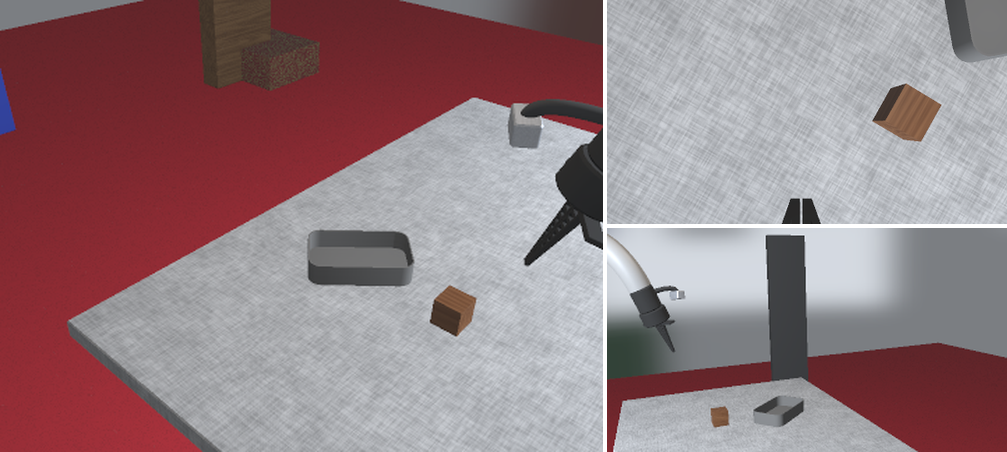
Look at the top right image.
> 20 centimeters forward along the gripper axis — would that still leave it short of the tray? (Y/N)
Y
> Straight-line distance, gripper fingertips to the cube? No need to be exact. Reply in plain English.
The gap from the gripper tips to the cube is around 20 centimeters.
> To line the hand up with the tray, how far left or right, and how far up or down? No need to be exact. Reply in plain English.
Lining up the fingers on the tray means moving them 21 centimeters to the right and 7 centimeters up.
